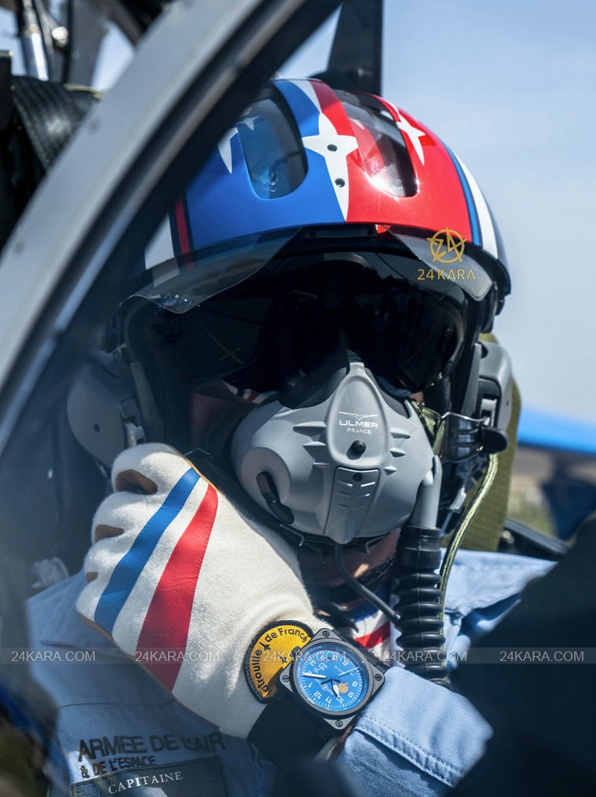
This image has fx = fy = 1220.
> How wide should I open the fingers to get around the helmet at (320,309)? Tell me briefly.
Something like 230 mm.
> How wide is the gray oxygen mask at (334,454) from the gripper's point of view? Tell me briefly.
About 104 mm across.
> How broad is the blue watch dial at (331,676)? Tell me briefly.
36 mm or so.
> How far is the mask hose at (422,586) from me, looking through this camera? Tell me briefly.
675 mm, roughly.
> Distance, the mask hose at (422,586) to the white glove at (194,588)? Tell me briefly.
158 mm
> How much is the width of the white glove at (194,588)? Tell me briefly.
Just about 92 mm.
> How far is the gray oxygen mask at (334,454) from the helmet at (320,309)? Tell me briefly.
~76 mm
